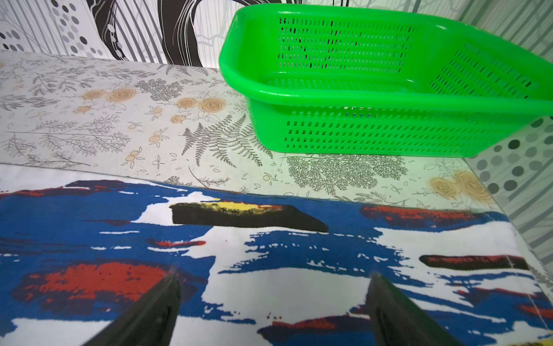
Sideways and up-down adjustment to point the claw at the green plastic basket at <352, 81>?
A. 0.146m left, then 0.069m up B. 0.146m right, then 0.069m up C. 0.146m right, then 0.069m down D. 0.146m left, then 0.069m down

B.

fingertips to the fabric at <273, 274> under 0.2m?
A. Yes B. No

A.

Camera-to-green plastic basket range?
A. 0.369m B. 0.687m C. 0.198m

A.

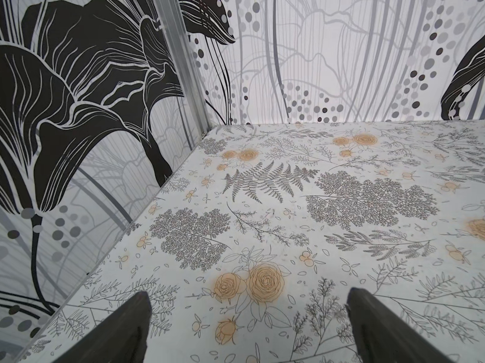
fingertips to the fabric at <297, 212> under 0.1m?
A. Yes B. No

B.

